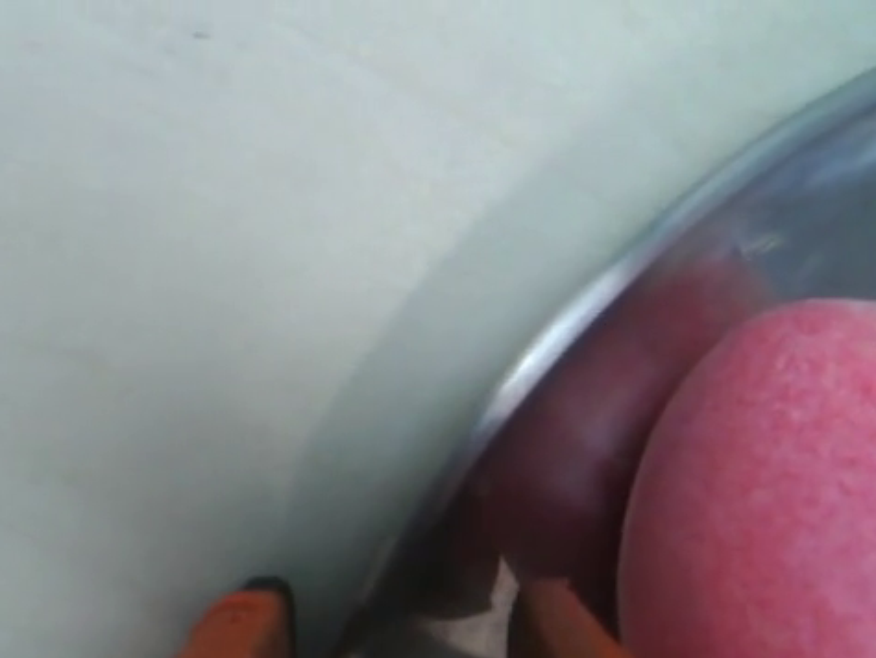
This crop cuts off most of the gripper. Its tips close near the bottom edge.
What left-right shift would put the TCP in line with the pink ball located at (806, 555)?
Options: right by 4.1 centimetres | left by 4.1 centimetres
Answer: right by 4.1 centimetres
